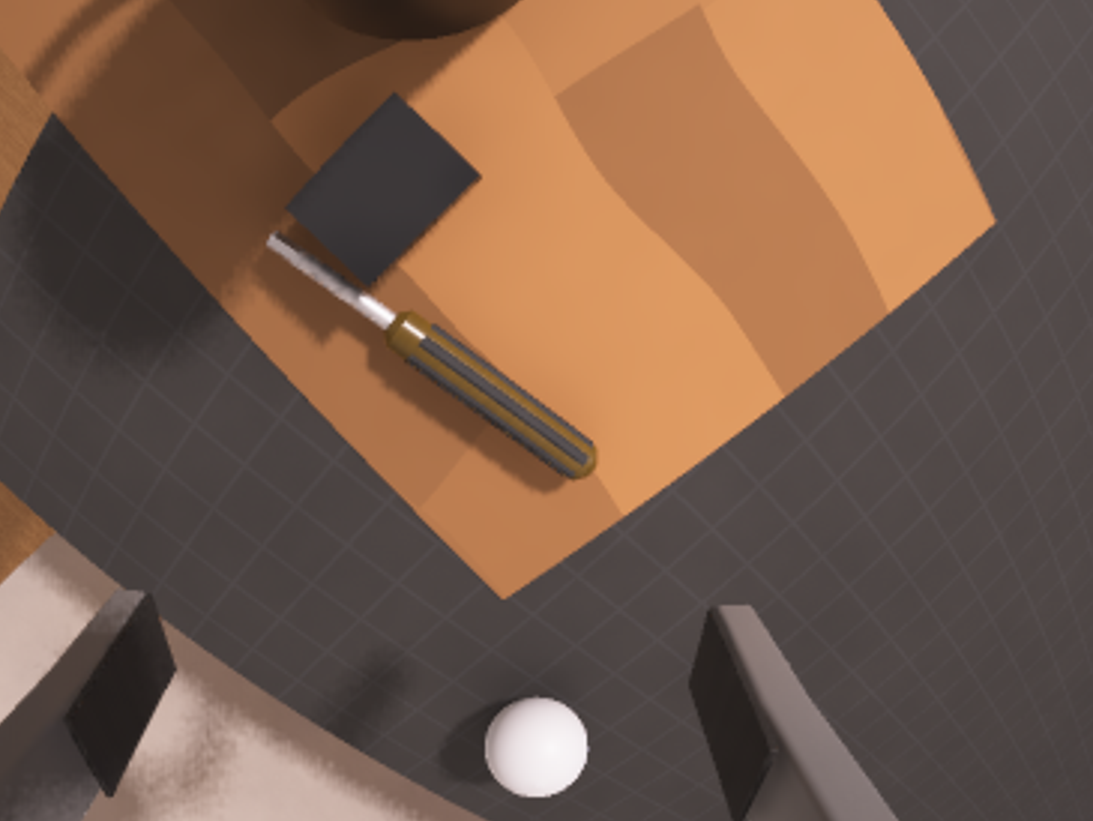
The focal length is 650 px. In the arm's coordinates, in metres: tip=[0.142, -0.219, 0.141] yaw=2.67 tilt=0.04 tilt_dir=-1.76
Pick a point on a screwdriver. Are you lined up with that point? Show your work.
Screwdriver: at (459, 373)
Where the gripper would land: (453, 438)
Error right in the picture ~ 0.003 m
Error up in the picture ~ 0.025 m
Picture right, in the arm's axes = (cos(yaw), sin(yaw)) = (cos(2.67), sin(2.67)) = (-0.891, 0.454)
Picture up, in the arm's axes = (-sin(yaw), cos(yaw)) = (-0.454, -0.891)
Move = error right * picture right + error up * picture up = 0.003 * (-0.891, 0.454) + 0.025 * (-0.454, -0.891) = (-0.014, -0.021) m
New position = tip + move = (0.142, -0.219) + (-0.014, -0.021) = (0.128, -0.240) m
Distance to move = sqrt((-0.014)**2 + (-0.021)**2) = 0.025 m
Lined up (within 0.02 m)? 0.025 >= 0.02, so no
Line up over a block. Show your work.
Block: at (384, 190)
Where the gripper would land: (453, 438)
Error right in the picture ~ -0.015 m
Error up in the picture ~ 0.076 m
Picture right, in the arm's axes = (cos(yaw), sin(yaw)) = (cos(2.67), sin(2.67)) = (-0.891, 0.454)
Picture up, in the arm's axes = (-sin(yaw), cos(yaw)) = (-0.454, -0.891)
Move = error right * picture right + error up * picture up = -0.015 * (-0.891, 0.454) + 0.076 * (-0.454, -0.891) = (-0.021, -0.075) m
New position = tip + move = (0.142, -0.219) + (-0.021, -0.075) = (0.121, -0.294) m
Distance to move = sqrt((-0.021)**2 + (-0.075)**2) = 0.078 m
Lined up before the move (within 0.02 m)? 0.078 >= 0.02, so no
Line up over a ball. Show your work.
Ball: at (537, 747)
Where the gripper would land: (453, 438)
Error right in the picture ~ 0.031 m
Error up in the picture ~ -0.104 m
Picture right, in the arm's axes = (cos(yaw), sin(yaw)) = (cos(2.67), sin(2.67)) = (-0.891, 0.454)
Picture up, in the arm's axes = (-sin(yaw), cos(yaw)) = (-0.454, -0.891)
Move = error right * picture right + error up * picture up = 0.031 * (-0.891, 0.454) + (-0.104) * (-0.454, -0.891) = (0.020, 0.107) m
New position = tip + move = (0.142, -0.219) + (0.020, 0.107) = (0.162, -0.112) m
Distance to move = sqrt(0.020**2 + 0.107**2) = 0.109 m
Lined up before the move (within 0.02 m)? 0.109 >= 0.02, so no
